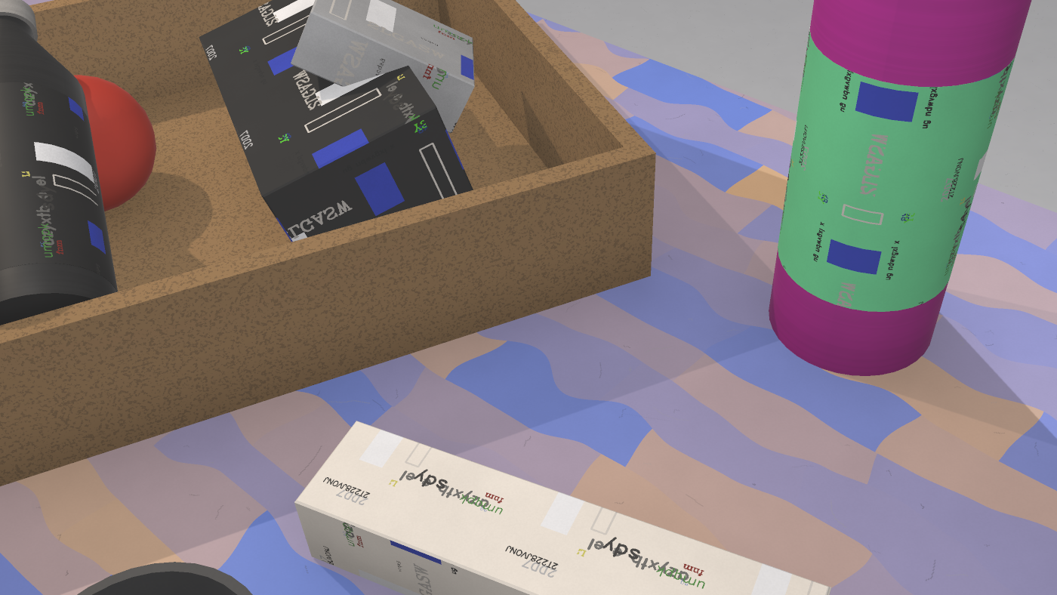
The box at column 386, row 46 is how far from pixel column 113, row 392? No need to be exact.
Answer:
Roughly 0.21m in a straight line.
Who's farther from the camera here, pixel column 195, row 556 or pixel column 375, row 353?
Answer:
Probably pixel column 375, row 353.
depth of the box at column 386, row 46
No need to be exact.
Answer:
The box at column 386, row 46 sits about 0.52m away.
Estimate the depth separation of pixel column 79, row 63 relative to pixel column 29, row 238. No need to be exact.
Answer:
Something like 0.22m.
